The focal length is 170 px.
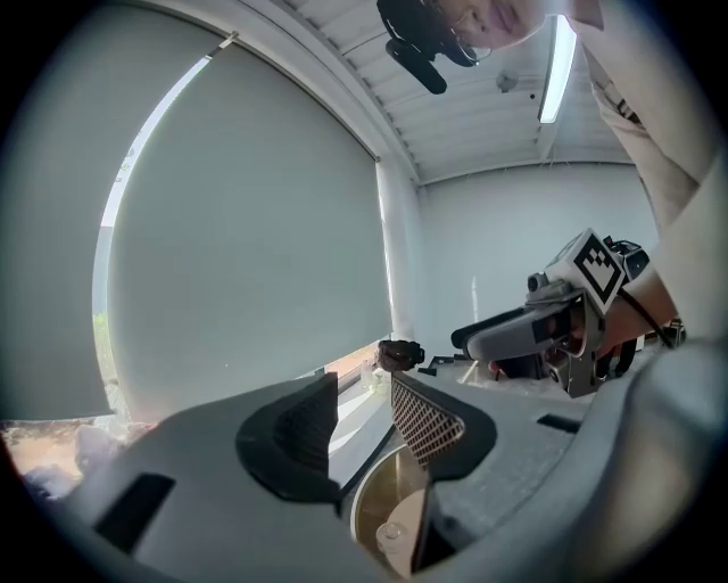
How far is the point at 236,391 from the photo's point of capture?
1.588 feet

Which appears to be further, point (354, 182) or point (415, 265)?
point (415, 265)

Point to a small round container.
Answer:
(393,532)

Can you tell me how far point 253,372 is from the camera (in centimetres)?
55.4

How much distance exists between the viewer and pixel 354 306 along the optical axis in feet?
3.784

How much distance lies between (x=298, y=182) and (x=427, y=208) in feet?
7.326

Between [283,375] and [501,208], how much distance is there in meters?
3.051

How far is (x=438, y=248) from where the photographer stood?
2419mm

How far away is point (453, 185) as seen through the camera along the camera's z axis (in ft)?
7.464

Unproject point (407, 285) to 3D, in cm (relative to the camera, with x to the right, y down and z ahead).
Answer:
(38.6, -4.5, 160.5)

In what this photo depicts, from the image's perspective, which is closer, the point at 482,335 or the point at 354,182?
the point at 482,335

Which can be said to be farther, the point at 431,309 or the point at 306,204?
the point at 431,309

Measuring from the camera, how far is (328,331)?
0.922 metres

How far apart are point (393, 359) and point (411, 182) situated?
92.91 inches

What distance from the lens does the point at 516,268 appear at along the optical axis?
1.910 metres

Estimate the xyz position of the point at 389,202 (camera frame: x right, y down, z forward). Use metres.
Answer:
(0.236, -0.926, 1.686)

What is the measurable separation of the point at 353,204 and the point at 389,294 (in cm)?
87.4

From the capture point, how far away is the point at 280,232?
0.715 meters
